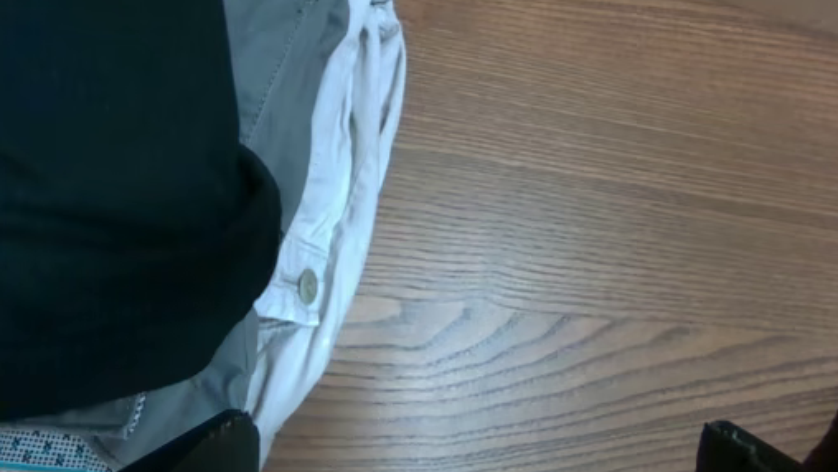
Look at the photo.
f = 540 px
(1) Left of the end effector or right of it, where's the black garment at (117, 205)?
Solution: left
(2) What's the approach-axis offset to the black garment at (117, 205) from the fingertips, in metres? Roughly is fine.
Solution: 0.08
